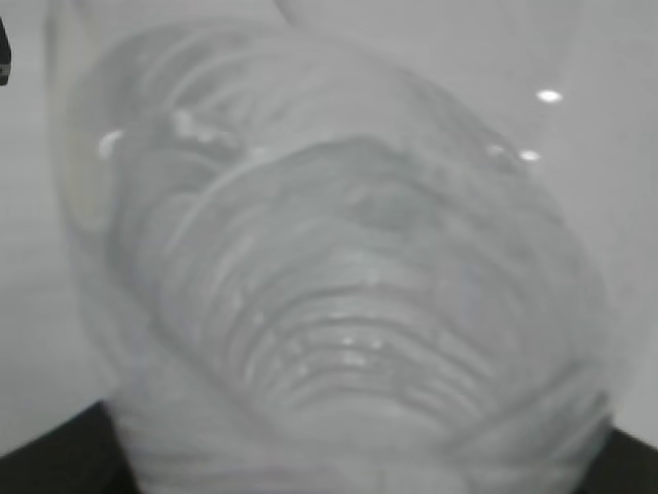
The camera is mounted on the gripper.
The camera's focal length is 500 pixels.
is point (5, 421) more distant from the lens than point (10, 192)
no
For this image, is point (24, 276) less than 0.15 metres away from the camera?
no
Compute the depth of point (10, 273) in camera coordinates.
roughly 0.320 metres
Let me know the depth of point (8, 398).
roughly 0.279 metres
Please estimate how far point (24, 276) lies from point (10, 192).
roughly 0.069 metres
